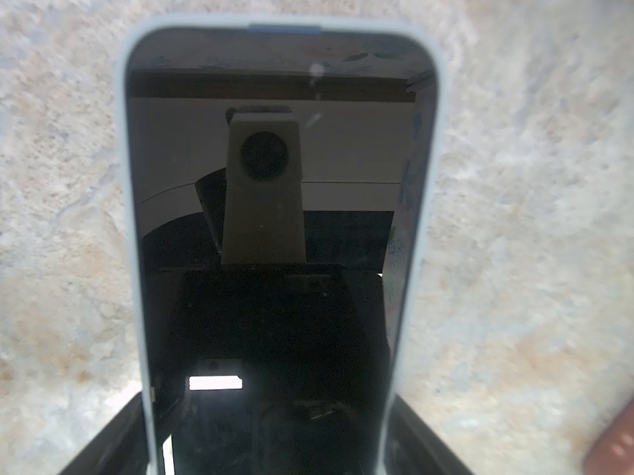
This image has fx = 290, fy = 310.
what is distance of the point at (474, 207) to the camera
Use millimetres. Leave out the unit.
92

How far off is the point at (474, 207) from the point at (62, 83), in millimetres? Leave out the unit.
117

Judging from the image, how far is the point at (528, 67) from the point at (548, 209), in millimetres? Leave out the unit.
36

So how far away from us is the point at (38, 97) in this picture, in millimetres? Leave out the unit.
66

